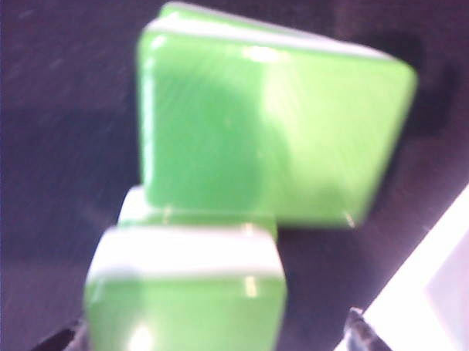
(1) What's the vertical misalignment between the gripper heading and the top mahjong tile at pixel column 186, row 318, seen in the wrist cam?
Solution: 1.2 centimetres up
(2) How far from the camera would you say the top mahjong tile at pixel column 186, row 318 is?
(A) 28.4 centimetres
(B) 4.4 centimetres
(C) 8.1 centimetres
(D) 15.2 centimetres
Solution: C
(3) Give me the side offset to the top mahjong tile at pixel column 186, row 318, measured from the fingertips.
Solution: 0.6 centimetres left
